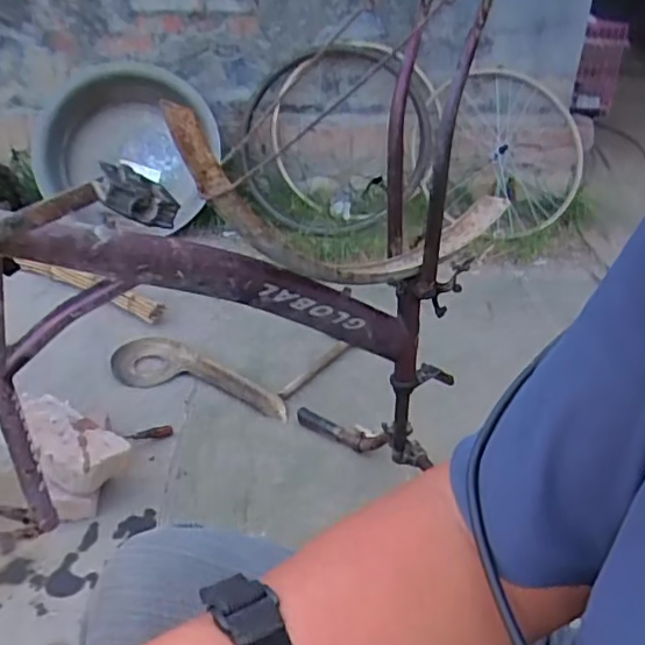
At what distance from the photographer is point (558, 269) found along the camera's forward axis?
1786 mm

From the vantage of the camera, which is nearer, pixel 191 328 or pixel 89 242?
pixel 89 242

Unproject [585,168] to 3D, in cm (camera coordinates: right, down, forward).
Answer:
(77.8, -45.7, 196.5)

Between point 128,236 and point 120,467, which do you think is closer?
point 128,236

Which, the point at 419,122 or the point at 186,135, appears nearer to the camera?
the point at 186,135

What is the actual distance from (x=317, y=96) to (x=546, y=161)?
687 millimetres

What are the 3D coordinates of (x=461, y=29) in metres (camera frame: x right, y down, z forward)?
(0.342, -0.719, 1.629)

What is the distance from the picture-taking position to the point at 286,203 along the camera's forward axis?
2064mm

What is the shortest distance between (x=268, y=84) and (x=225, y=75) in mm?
117

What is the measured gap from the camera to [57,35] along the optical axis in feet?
6.53

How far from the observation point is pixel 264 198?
6.637 ft

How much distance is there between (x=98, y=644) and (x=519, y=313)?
129.6 cm

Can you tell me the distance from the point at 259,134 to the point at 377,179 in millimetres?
381

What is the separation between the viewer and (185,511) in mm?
1144

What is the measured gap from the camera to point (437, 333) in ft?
4.91

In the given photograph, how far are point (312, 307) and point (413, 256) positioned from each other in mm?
164

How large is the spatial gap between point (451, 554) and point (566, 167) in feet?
6.14

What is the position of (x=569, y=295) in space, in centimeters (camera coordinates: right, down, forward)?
(58.9, -6.5, 157.9)

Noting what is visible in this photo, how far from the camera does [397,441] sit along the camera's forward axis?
107.9 centimetres

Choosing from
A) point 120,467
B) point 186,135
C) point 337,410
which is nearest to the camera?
point 186,135

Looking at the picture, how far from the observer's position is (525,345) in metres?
1.51

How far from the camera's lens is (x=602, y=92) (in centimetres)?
207.3

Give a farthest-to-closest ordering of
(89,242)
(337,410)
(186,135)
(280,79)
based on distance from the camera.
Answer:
(280,79), (337,410), (89,242), (186,135)
